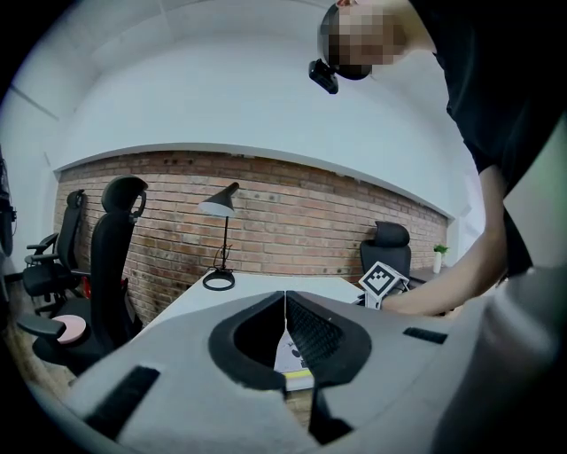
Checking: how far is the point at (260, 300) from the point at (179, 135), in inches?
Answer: roughly 36.1 in
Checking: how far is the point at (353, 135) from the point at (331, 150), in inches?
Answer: roughly 9.9 in
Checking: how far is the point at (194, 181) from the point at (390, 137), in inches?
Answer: roughly 59.4 in
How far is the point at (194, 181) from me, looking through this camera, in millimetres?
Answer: roughly 692 mm
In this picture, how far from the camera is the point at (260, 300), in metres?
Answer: roughly 0.091 m
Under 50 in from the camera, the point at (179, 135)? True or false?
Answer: true
